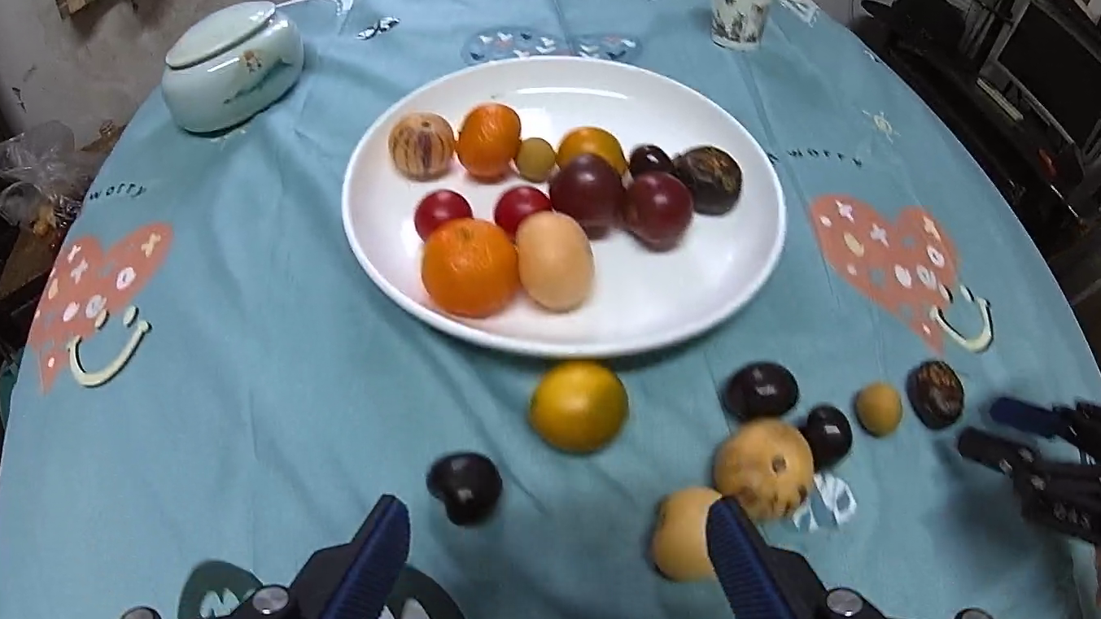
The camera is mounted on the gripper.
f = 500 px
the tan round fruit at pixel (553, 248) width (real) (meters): 0.03
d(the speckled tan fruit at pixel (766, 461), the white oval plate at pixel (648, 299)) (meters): 0.10
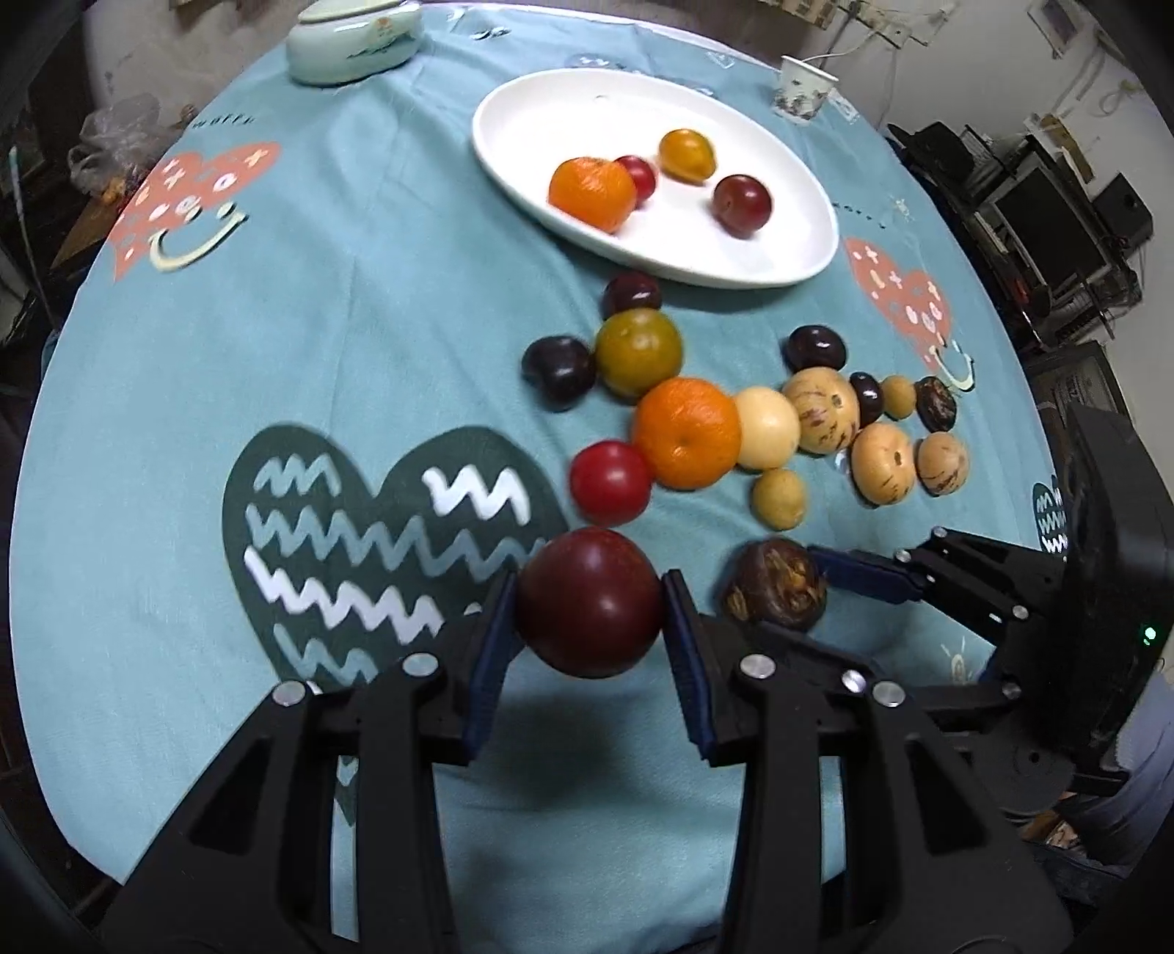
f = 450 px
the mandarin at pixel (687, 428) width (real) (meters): 0.04
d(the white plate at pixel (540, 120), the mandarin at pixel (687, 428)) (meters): 0.26
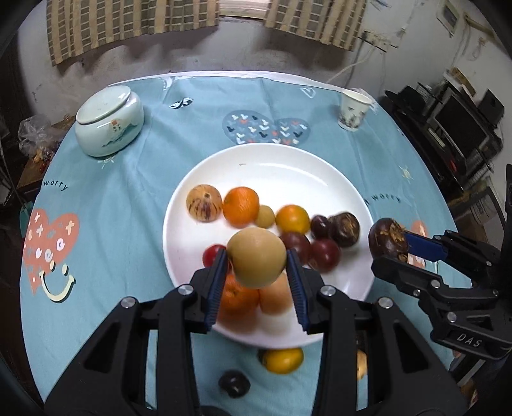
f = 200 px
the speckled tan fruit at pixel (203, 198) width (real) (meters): 0.04
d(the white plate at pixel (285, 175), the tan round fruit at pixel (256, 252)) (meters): 0.19
